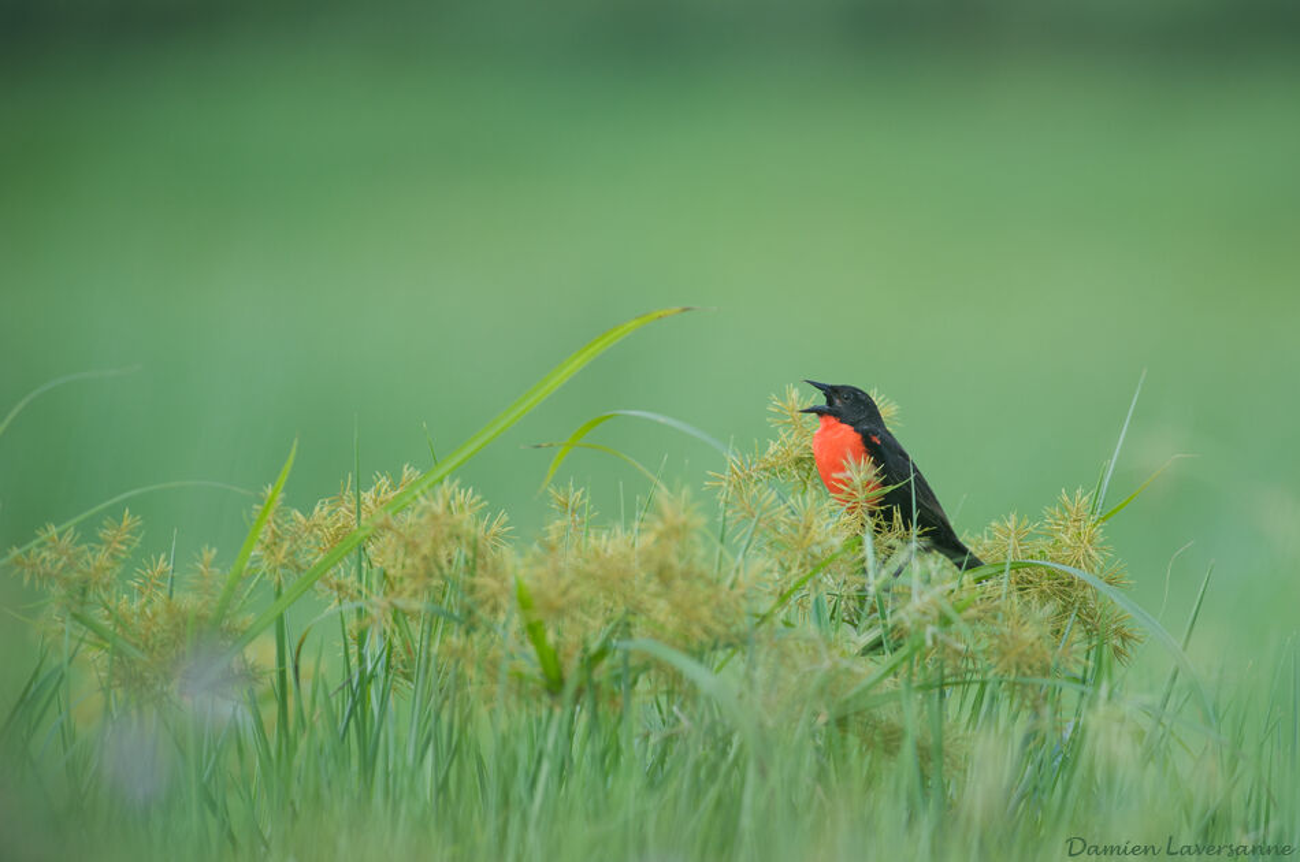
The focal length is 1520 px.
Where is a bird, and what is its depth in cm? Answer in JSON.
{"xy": [891, 464], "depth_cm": 115.6}
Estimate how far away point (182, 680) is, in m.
0.945
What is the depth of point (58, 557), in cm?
96.8
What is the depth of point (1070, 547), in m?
1.003
